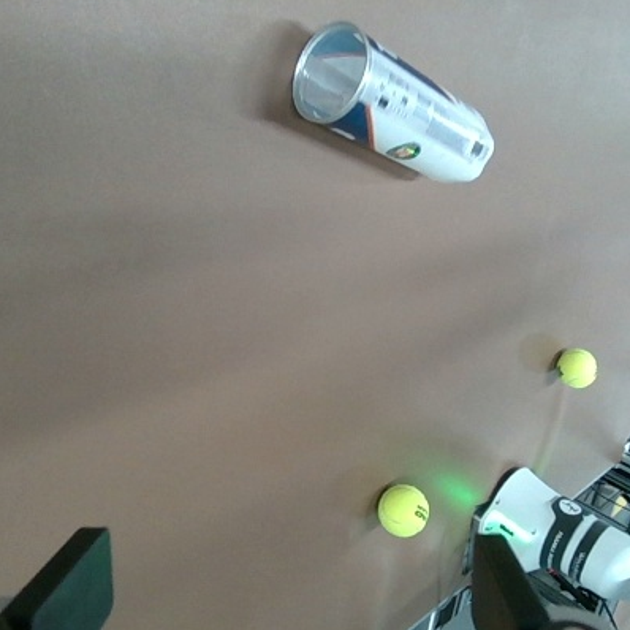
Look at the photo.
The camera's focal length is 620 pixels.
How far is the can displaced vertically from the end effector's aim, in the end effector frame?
Up 0.230m.
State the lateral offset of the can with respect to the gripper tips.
Right 0.026m.
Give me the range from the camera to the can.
0.484m.
